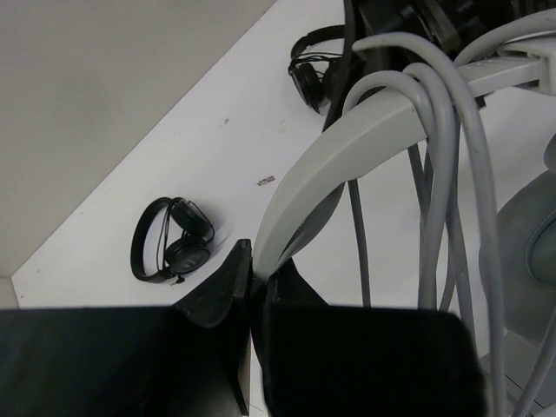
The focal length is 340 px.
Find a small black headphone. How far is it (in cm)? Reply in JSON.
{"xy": [186, 255], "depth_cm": 52.4}
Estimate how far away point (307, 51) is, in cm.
63.9
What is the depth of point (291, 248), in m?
0.101
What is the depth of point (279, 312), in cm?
3.5
